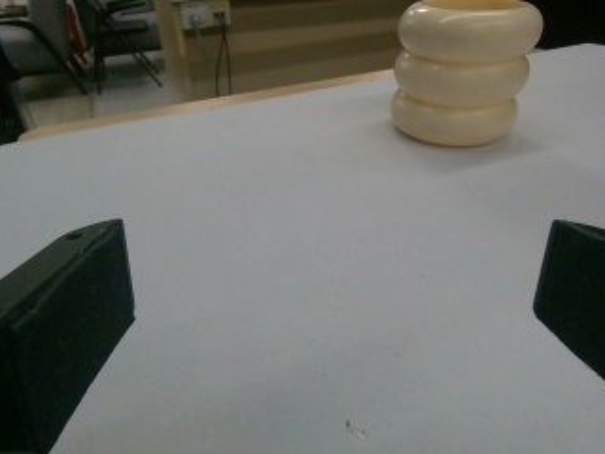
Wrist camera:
1. In this photo, does the cup near (464, 70) lie less than 19 centimetres from the point the shot was taken from? Reply YES or NO.
NO.
2. Estimate how far from the lens the point at (57, 89) is. Answer in centimetres.
About 314.9 centimetres.
3. Find the real distance, not the image one, between the point at (456, 409) and the cup near (464, 70). Answer in centimetres.
About 24.5 centimetres.
4. How much distance separates the camera from the point at (581, 324)? Answer in centimetres.
About 8.4 centimetres.
